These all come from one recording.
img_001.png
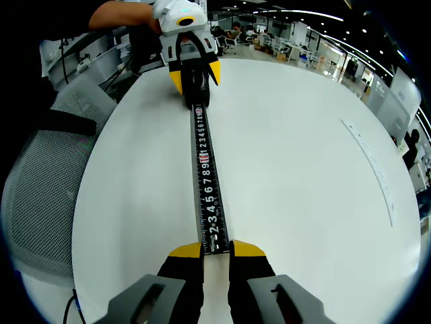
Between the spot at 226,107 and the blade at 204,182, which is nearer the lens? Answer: blade at 204,182
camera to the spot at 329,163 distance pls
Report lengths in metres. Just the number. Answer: 0.173
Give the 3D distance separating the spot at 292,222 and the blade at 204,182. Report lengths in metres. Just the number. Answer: 0.106
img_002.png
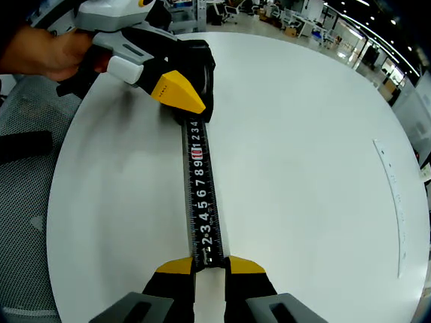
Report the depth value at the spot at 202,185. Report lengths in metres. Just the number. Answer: 0.127
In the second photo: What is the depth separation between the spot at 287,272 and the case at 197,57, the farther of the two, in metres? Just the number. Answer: 0.027
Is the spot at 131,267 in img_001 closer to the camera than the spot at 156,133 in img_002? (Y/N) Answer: Y
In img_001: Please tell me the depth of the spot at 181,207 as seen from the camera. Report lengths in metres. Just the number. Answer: 0.147
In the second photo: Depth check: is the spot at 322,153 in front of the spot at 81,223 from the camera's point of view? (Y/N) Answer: N
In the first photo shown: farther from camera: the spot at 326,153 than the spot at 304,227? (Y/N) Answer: Y
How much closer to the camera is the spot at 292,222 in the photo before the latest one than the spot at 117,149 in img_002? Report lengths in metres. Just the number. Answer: 0.030
